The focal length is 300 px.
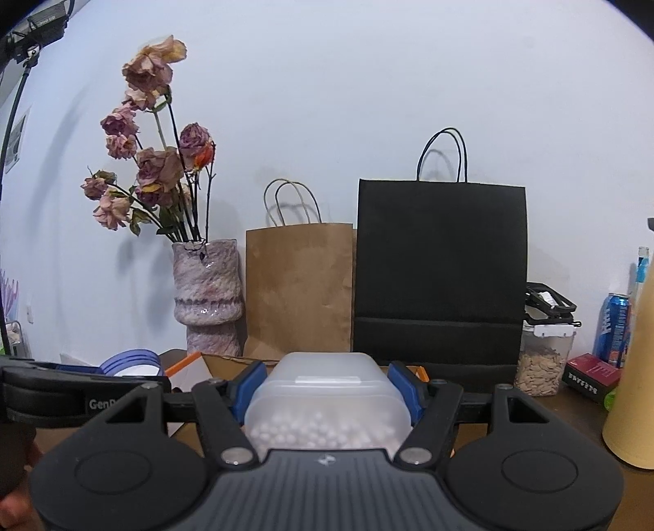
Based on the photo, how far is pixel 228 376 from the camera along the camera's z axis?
437 mm

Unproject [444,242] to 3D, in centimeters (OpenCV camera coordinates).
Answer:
(16.3, -7.3, 40.0)

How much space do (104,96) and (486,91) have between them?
3.640 feet

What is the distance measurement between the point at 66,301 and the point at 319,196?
100.6 centimetres

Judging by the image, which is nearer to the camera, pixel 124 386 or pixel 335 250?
pixel 124 386

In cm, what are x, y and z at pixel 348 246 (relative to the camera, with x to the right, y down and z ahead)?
(3.2, -7.9, 48.7)

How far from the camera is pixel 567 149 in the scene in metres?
0.402

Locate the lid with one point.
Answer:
(131, 363)

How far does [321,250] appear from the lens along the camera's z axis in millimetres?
492

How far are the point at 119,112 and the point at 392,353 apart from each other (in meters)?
0.581

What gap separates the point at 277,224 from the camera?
56.8cm

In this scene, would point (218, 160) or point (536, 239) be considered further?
point (218, 160)

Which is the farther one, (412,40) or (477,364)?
(412,40)

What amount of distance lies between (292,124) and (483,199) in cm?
38.4

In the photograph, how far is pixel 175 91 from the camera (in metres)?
0.575

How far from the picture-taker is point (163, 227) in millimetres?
497

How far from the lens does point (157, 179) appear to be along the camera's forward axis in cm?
38.9

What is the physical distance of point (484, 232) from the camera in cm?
38.1
